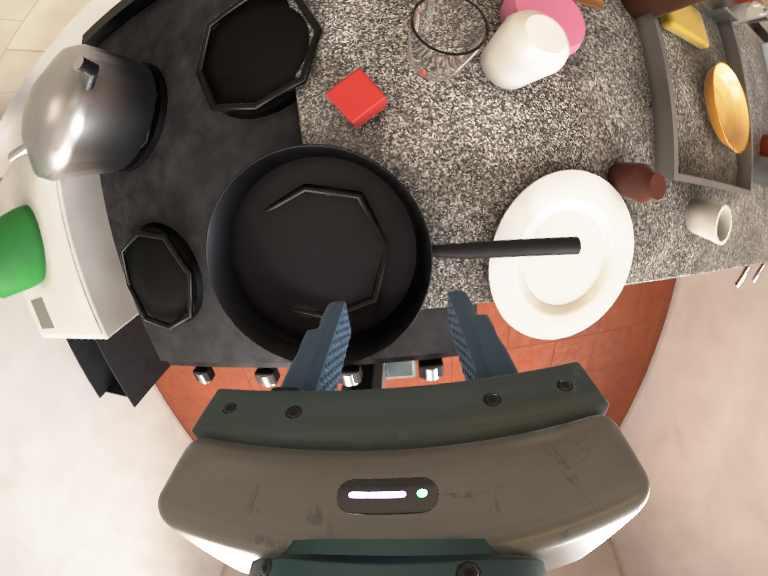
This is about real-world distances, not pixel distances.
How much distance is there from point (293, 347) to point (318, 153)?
26.2cm

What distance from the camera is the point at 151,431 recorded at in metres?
1.65

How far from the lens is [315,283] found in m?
0.39

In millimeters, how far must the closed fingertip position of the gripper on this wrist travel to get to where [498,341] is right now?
67

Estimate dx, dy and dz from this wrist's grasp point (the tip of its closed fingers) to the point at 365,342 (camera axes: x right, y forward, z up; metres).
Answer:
(-0.033, 0.240, -0.062)

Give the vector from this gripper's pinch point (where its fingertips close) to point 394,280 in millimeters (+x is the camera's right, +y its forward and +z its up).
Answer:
(6, 230, 23)

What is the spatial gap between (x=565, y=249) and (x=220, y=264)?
1.417ft

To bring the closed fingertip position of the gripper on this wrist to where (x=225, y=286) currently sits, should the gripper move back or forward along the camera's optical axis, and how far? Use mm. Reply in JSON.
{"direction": "forward", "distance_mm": 196}

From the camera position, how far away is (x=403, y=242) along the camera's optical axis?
1.221 feet

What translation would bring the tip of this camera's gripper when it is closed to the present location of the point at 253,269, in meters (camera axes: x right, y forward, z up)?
(-0.189, 0.218, 0.039)

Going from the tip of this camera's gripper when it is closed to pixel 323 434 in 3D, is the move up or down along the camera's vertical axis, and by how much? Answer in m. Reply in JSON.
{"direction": "down", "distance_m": 0.021}

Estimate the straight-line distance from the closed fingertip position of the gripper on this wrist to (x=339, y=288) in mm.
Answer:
242

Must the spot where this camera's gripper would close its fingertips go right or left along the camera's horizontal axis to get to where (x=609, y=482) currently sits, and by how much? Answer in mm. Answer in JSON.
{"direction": "right", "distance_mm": 35}

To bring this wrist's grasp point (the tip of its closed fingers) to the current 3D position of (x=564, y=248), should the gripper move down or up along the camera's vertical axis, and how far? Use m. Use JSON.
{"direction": "up", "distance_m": 0.059}

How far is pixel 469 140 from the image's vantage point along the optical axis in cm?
32.1

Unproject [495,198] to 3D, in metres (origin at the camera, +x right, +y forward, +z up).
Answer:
(0.144, 0.348, 0.115)

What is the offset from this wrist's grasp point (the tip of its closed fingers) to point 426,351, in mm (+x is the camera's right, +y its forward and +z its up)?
(61, 300, -89)

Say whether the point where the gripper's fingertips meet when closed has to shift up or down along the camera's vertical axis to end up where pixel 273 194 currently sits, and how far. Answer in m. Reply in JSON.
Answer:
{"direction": "up", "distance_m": 0.132}

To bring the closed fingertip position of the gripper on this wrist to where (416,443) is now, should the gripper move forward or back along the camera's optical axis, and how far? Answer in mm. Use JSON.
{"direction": "back", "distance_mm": 106}

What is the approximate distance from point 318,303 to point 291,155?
7.93 inches
